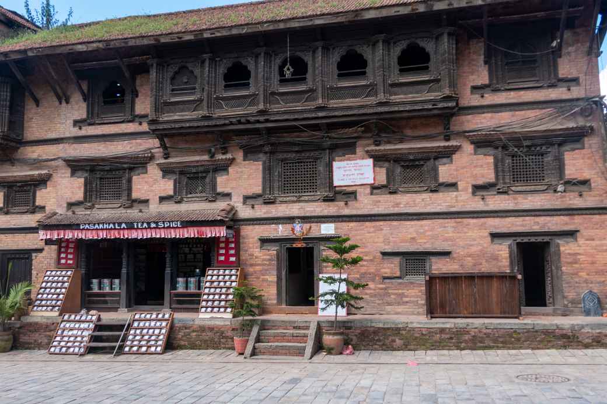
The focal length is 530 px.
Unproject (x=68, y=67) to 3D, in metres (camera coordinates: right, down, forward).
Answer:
(-8.21, -4.71, 18.62)

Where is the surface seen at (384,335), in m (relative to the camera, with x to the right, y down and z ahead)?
(2.19, 3.59, 14.33)

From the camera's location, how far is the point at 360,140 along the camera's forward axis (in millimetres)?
17109

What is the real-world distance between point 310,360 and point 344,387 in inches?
120

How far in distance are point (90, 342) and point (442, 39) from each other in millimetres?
13834

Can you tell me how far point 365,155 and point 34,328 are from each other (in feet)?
38.4

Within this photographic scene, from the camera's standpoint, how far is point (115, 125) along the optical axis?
62.4 ft

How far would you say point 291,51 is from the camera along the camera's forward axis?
17438 millimetres

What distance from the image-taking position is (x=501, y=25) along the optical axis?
16.3 metres

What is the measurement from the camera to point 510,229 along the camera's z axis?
51.8ft

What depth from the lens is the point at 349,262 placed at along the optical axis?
557 inches

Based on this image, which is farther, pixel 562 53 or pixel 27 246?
pixel 27 246

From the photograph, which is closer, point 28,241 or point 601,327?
point 601,327

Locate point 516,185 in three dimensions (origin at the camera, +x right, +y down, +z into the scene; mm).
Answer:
(6398, -508, 15977)

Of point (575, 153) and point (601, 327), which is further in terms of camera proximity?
point (575, 153)

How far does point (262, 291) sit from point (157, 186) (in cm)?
523

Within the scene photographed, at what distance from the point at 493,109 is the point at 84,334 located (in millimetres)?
14051

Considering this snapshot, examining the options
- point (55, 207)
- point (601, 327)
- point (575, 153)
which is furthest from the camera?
point (55, 207)

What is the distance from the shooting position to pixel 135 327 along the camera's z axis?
15.7 m

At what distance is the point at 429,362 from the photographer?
12688 mm

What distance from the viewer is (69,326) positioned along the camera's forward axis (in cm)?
1616

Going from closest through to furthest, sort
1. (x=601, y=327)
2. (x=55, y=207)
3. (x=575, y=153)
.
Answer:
(x=601, y=327) → (x=575, y=153) → (x=55, y=207)

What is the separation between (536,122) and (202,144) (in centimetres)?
1070
